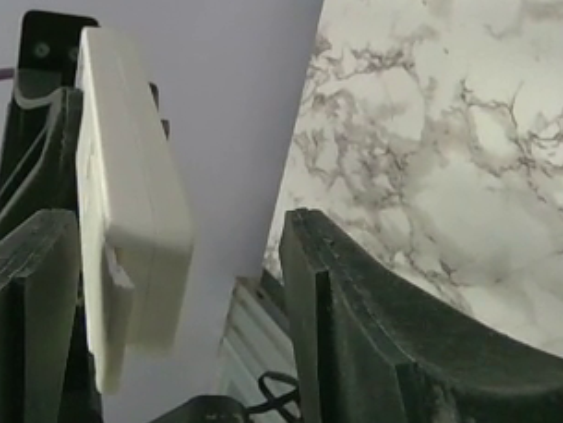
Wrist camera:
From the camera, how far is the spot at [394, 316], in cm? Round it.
9 cm.
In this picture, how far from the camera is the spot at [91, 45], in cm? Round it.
24 cm.
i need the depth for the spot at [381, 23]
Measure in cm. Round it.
59 cm.
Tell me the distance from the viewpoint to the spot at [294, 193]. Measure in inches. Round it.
28 in.
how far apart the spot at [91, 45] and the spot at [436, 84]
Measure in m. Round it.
0.32 m.
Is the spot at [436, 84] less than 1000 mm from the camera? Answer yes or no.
Yes.
